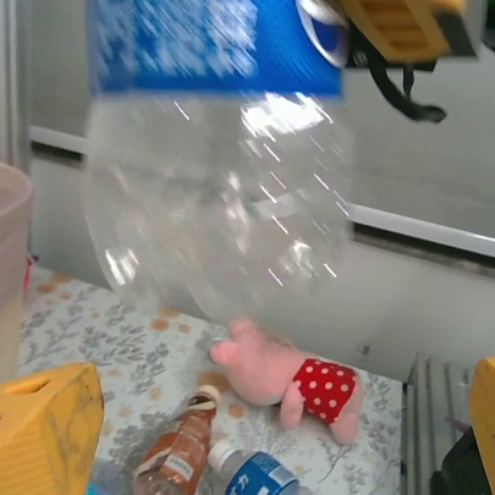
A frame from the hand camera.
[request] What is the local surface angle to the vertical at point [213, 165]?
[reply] 2°.
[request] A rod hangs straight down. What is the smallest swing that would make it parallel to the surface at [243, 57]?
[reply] 13°.
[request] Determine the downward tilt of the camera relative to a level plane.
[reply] 27°.
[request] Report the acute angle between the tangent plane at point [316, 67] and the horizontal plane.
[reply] 71°.
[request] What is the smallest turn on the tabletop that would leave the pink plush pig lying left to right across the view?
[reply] 25°.
